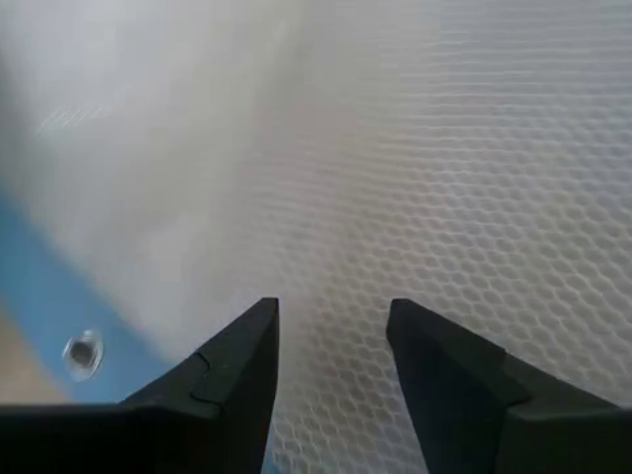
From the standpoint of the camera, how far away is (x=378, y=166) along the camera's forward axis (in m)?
0.129

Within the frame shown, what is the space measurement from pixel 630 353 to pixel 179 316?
0.390ft

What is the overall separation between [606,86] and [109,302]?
0.533 feet

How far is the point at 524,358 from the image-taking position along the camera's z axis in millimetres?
105

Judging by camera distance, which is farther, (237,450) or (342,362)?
(342,362)

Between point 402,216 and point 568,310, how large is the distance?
0.047 metres

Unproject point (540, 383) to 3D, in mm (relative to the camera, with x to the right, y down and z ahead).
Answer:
(33, 22, 64)

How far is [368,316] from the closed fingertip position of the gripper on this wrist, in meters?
0.012

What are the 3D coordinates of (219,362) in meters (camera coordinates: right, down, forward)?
(-0.015, 0.020, 0.067)

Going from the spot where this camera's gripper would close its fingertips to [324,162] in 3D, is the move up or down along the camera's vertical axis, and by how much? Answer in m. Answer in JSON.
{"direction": "up", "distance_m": 0.043}

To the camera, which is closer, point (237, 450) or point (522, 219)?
point (237, 450)

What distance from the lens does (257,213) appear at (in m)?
0.134

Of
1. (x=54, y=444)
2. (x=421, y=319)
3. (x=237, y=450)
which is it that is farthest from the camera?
(x=421, y=319)

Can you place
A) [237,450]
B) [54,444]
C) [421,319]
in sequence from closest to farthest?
[54,444] → [237,450] → [421,319]

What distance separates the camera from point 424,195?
123 mm

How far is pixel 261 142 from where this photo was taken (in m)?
0.142

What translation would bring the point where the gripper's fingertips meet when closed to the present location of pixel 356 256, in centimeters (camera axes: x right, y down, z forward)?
(0.6, -1.5, 1.3)

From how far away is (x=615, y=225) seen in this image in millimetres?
110

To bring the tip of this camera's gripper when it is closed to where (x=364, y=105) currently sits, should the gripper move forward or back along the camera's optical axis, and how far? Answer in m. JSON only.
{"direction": "forward", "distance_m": 0.027}

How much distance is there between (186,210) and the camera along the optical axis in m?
0.141

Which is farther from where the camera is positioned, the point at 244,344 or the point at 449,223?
the point at 449,223

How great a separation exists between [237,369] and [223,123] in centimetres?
10.5

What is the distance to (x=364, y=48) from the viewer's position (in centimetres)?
14.3

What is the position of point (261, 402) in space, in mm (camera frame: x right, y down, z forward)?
(-10, 31, 78)

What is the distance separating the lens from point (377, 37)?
0.143m

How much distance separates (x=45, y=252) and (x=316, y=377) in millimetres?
110

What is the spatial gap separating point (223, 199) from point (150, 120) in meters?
0.048
